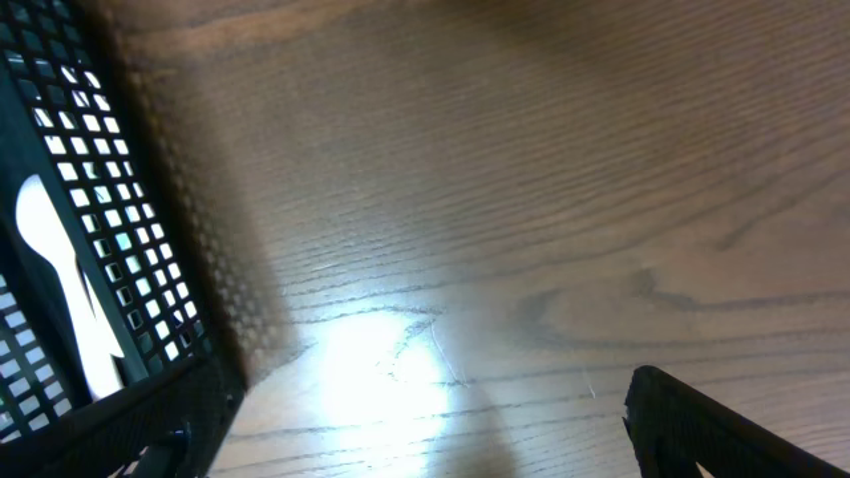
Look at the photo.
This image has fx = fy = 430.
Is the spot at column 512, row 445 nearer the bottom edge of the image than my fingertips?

Yes.

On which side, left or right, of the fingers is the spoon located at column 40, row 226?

Left, no doubt.

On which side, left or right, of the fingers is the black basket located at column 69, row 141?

Left, no doubt.

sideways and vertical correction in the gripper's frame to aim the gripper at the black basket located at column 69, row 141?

It's 16.2 centimetres to the left and 3.0 centimetres up.

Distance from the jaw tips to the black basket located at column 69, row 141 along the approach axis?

That'd be 12.3 centimetres.

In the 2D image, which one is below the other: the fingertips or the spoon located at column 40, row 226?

The fingertips appear below the spoon located at column 40, row 226 in the 2D image.

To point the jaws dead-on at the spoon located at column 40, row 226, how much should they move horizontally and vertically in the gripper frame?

To center the spoon located at column 40, row 226 on the tool axis, the gripper moves 23.0 centimetres to the left and 3.0 centimetres down.

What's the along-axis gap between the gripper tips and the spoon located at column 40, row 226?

Close to 16.3 centimetres.

